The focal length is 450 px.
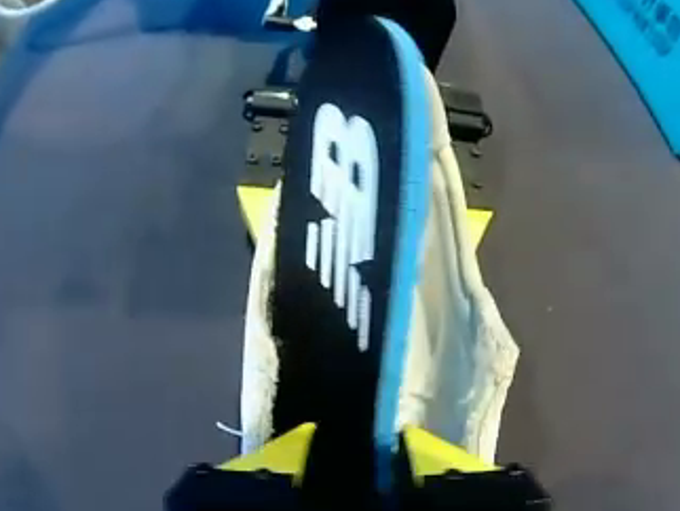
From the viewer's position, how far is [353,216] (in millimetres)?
120

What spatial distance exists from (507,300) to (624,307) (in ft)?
0.267

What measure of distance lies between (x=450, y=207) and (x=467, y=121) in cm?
10.5

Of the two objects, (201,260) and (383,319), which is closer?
(383,319)

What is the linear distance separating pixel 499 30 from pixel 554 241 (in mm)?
232

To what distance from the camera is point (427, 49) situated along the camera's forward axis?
0.675ft

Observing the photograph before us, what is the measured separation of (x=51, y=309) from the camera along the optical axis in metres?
0.214

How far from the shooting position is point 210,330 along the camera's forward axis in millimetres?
215

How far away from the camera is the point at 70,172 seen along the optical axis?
0.259 m

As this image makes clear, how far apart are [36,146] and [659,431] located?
0.458m

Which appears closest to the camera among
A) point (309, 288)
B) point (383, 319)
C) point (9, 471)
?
point (383, 319)

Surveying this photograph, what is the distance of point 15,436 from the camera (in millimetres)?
178

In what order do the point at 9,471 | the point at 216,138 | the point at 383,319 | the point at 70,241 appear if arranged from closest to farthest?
the point at 383,319, the point at 9,471, the point at 70,241, the point at 216,138

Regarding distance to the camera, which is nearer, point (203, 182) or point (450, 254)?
point (450, 254)

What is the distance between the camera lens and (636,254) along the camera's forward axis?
0.248 meters

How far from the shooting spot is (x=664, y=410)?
0.199 meters

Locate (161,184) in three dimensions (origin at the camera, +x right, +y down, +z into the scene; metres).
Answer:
(-0.110, -0.044, 0.256)

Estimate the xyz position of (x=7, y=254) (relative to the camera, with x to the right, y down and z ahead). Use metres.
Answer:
(-0.215, -0.002, 0.228)

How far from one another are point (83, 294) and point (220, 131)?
13.5cm

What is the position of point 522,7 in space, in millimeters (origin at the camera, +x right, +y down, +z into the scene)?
(190, -266, 390)

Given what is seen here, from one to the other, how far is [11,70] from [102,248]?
0.875 ft

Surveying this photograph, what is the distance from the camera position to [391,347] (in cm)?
10.7

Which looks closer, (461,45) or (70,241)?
(70,241)
